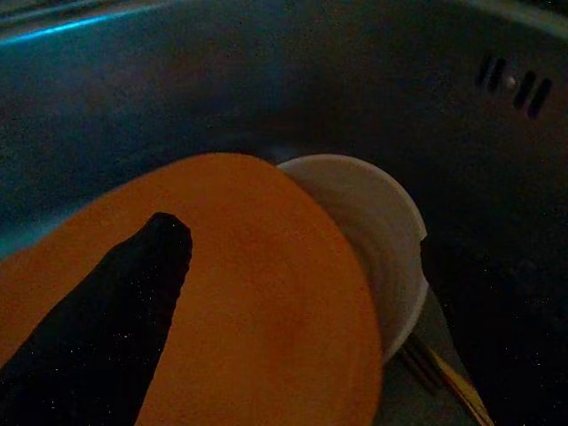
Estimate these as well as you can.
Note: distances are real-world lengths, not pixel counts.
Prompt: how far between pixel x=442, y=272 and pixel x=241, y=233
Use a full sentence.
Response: Pixel x=241, y=233 lies at a distance from pixel x=442, y=272 of about 17.2 cm.

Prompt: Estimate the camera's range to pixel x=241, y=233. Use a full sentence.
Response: In camera coordinates, pixel x=241, y=233 has a depth of 24.7 cm.

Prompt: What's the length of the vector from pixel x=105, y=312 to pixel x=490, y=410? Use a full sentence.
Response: Between pixel x=105, y=312 and pixel x=490, y=410, the distance is 7.8 cm.

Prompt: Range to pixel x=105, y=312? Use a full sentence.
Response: In this image, the depth of pixel x=105, y=312 is roughly 6.2 cm.

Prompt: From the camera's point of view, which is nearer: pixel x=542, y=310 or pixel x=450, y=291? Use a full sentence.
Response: Between pixel x=542, y=310 and pixel x=450, y=291, the one closer to the camera is pixel x=542, y=310.

